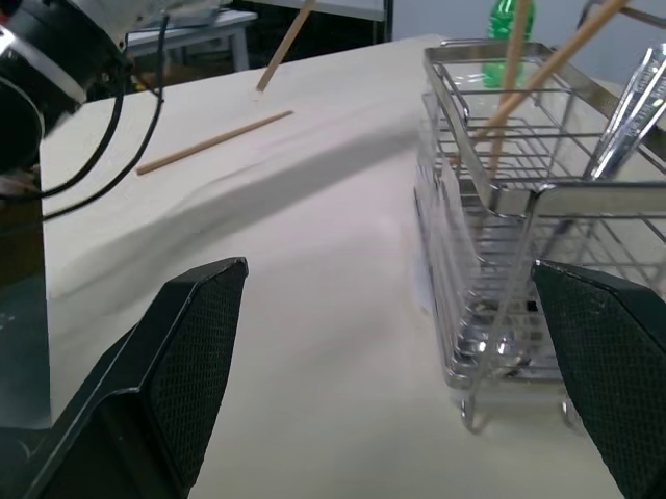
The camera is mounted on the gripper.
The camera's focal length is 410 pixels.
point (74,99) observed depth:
0.263m.
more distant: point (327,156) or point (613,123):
Point (327,156).
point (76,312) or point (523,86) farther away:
Point (76,312).
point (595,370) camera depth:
0.076m.
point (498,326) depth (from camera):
0.188m.
